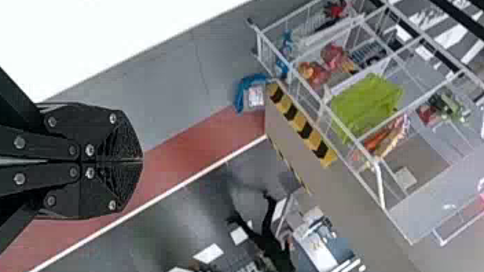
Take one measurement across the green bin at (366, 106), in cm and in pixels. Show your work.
Physical size ~ 33.5 cm
Opposite edges: (341, 119), (396, 85)
Size in pixels = sqrt((396 - 341)**2 + (119 - 85)**2) = 65 px
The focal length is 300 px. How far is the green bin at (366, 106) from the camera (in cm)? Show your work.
Depth = focal length * physical size / size in pixels = 300 * 33.5 / 65 = 154.6 cm
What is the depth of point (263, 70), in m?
2.199
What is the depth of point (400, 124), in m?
1.461
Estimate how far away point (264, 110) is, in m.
2.740
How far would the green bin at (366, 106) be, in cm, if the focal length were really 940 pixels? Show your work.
Depth = focal length * physical size / size in pixels = 940 * 33.5 / 65 = 484.5 cm
